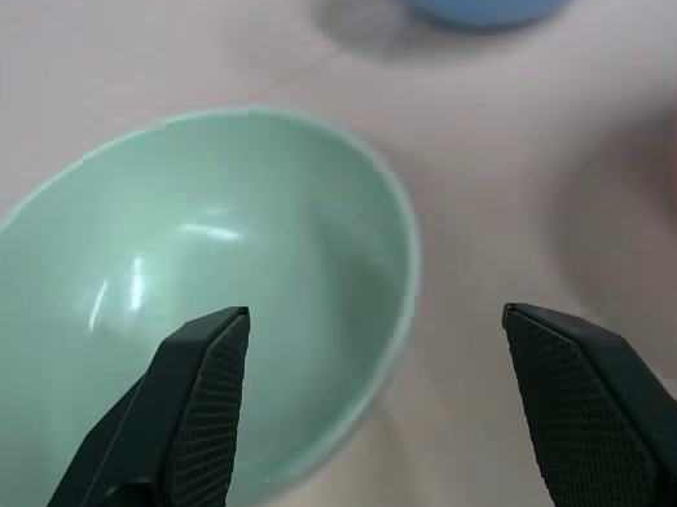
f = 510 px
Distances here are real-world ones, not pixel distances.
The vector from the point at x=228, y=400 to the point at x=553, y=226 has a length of 15.3 centimeters.
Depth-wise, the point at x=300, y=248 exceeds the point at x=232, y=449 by 12.0 centimeters.
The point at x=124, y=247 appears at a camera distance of 20.7 centimeters.
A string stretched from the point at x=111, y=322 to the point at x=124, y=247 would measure 3.1 centimeters.
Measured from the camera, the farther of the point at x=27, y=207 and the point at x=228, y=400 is the point at x=27, y=207.
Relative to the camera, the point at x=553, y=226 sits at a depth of 19.5 centimeters.
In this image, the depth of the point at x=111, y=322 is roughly 19.8 centimeters.
